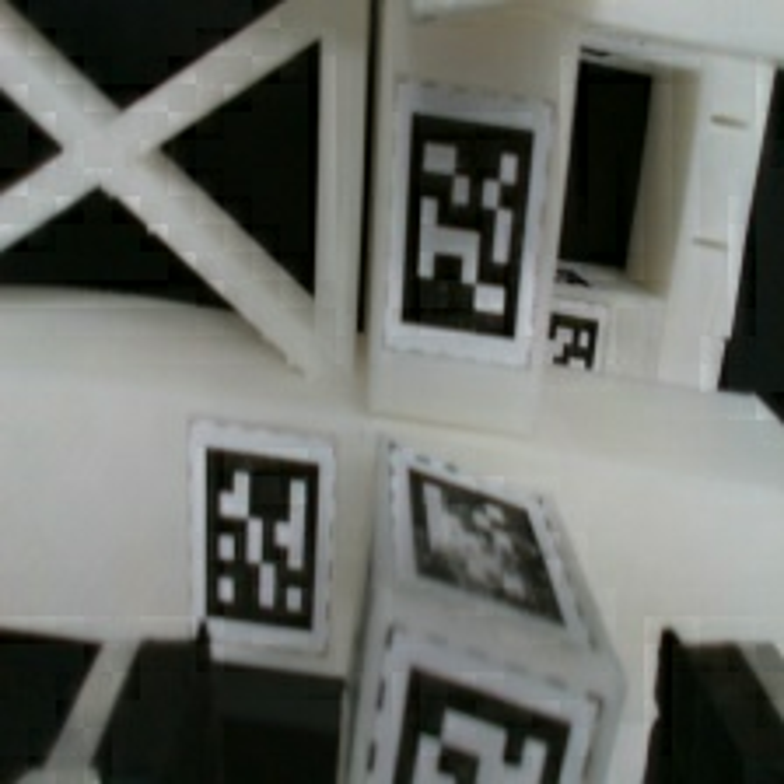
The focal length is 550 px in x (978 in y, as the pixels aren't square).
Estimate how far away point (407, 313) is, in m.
0.10
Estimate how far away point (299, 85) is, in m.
0.18
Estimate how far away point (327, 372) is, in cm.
10.5
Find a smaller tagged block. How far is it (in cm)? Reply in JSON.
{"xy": [264, 502], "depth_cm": 10.1}
